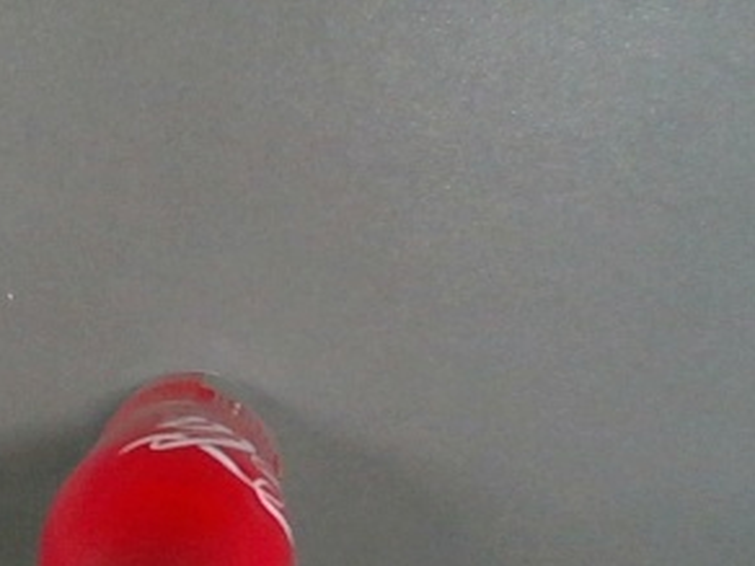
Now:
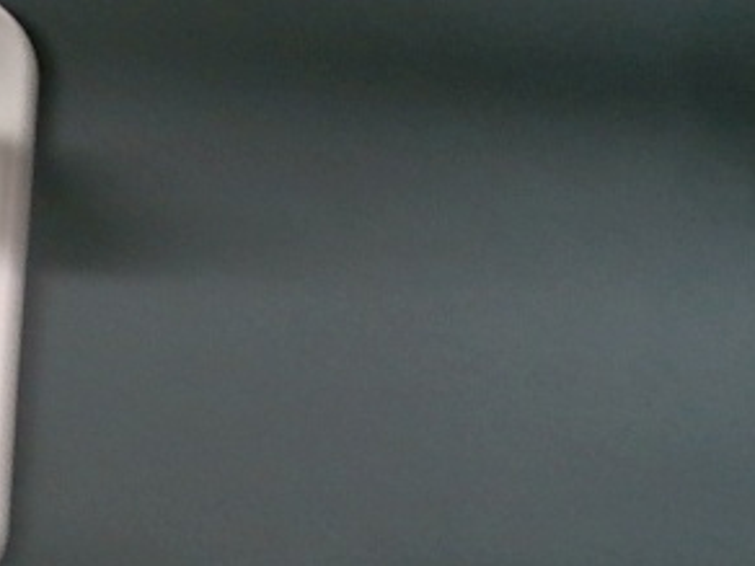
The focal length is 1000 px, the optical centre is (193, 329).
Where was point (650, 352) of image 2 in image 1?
[511, 34]
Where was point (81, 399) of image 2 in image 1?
out of view
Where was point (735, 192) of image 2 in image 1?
out of view
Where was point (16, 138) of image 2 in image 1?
out of view
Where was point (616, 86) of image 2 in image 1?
out of view
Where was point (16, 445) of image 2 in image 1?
out of view
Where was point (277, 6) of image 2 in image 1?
out of view
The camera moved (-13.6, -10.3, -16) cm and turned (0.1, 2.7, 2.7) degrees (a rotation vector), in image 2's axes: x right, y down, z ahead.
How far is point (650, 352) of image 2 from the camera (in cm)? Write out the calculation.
Same point in image 1: (511, 34)
Lens distortion: small
With the camera's turn undone = (511, 34) rotated by (-0.1, -2.7, -2.7) degrees = (446, 26)
Shift in y = 26 - 352 = -326 px
Pixels from centre = 26 - 329 = -303 px
Depth = (focal length × move down - pixels from centre × move ahead) / shift = (1000 × (-10.3) - (-303) × (-16)) / (-326) = (-10300 - 4848) / (-326) = -15148 / (-326) = 46.5 cm
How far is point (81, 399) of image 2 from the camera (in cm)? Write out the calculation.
Same point in image 1: out of view, so can't triangulate
Depth ≈ 45.5 cm
